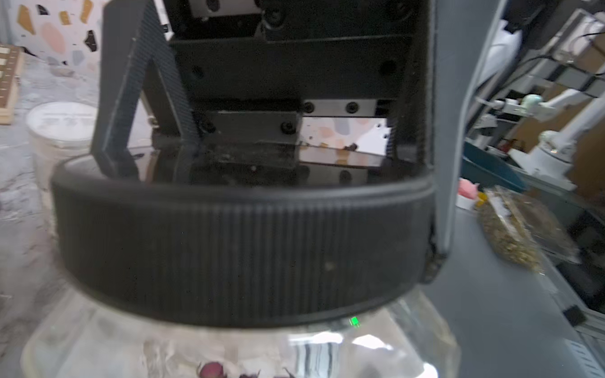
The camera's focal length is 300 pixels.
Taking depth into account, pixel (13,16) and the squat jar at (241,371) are 89 cm apart.
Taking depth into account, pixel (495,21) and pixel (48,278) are 40 cm apart.
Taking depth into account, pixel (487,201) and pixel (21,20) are 109 cm apart.
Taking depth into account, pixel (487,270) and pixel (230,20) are 68 cm apart.
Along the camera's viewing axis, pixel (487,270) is 65 cm out.
